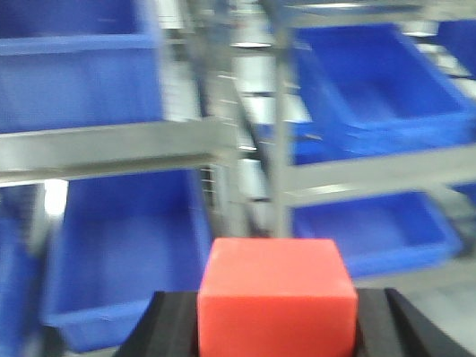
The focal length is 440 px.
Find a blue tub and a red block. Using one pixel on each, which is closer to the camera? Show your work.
Blue tub: at (133, 238), depth ≈ 136.8 cm
Red block: at (278, 298), depth ≈ 9.1 cm
Compare the depths: 9.1 < 136.8
Closer: red block
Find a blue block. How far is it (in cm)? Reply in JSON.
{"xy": [395, 232], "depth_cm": 125.5}
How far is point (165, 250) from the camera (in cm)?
136.0
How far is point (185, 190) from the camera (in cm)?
128.6
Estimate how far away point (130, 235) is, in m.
1.373
